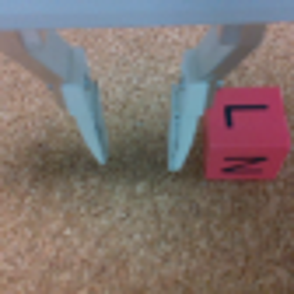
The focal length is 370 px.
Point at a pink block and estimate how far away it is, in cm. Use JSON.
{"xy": [246, 134], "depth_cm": 16.2}
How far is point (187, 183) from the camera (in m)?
0.190
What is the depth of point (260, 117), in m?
0.166
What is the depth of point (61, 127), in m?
0.212
